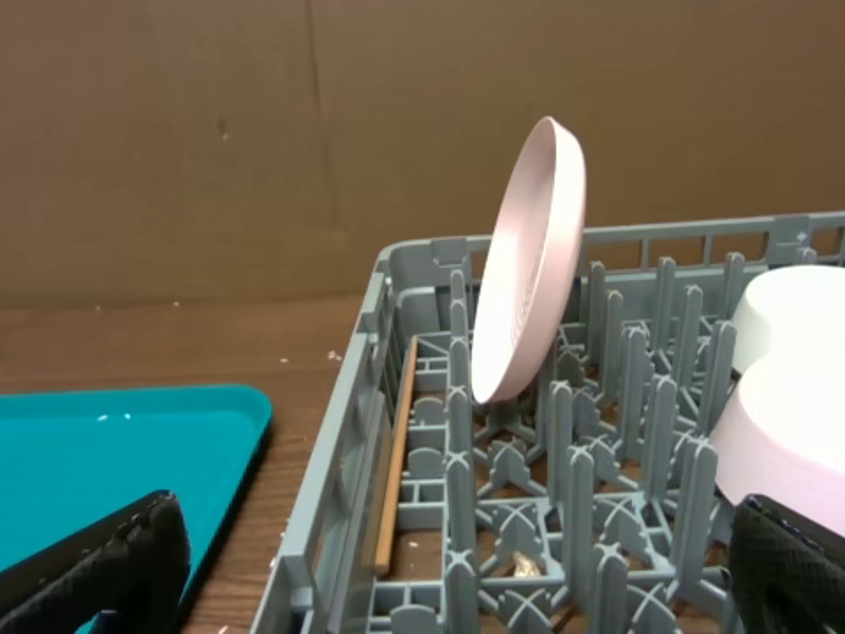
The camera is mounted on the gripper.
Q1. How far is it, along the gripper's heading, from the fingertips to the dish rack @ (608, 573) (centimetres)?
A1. 7.5 centimetres

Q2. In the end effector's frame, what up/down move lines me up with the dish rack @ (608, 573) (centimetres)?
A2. down: 9.8 centimetres

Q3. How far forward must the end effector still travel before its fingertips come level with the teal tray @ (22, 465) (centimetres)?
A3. 24.9 centimetres

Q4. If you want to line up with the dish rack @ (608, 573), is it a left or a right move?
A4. right

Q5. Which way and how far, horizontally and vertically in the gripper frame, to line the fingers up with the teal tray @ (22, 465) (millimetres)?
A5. left: 312 millimetres / down: 195 millimetres

